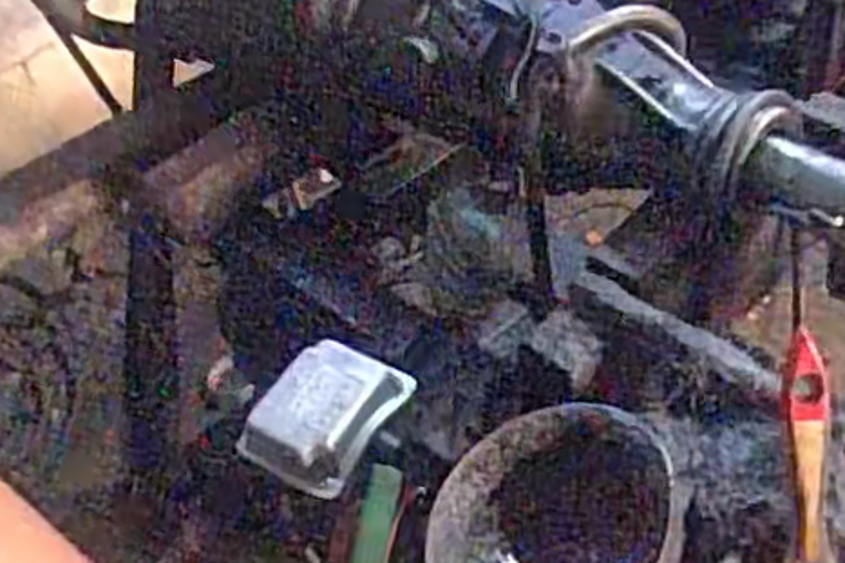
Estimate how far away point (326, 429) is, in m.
0.589
